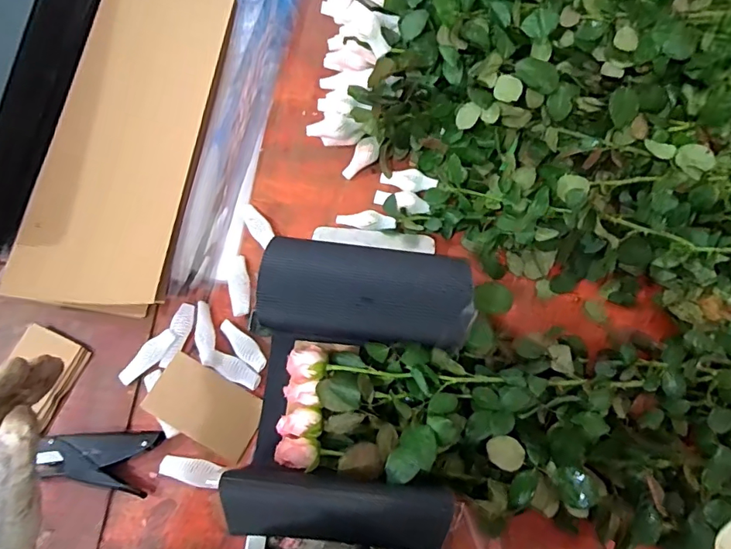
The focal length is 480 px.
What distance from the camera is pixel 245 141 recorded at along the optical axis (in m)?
0.759

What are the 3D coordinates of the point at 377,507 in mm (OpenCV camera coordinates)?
(11, 223, 459)

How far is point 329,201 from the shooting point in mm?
738

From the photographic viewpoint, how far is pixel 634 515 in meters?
0.521

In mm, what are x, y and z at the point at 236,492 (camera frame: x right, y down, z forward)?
(-121, 204, 449)

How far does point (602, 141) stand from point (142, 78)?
2.358ft

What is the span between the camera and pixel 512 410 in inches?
20.90

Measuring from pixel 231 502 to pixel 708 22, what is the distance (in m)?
0.859

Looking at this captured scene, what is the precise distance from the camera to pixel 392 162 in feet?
2.460

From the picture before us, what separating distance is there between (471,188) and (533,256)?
13.6 cm

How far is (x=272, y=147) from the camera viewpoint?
2.517 feet

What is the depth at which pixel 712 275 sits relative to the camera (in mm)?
654

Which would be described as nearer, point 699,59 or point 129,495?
point 129,495

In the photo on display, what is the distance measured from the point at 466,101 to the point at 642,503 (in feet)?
1.753

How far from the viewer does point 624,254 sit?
655mm

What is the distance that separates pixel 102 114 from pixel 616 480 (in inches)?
34.13

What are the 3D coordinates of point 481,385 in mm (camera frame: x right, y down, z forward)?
(132, 127, 547)

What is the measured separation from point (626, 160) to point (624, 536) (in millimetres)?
508

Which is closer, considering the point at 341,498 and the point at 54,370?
the point at 54,370

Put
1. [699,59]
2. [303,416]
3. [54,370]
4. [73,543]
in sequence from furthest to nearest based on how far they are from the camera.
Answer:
[699,59], [73,543], [303,416], [54,370]

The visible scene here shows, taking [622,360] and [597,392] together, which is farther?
[622,360]

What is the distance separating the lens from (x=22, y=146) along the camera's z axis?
25.55 inches

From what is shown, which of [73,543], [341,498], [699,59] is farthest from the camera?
[699,59]
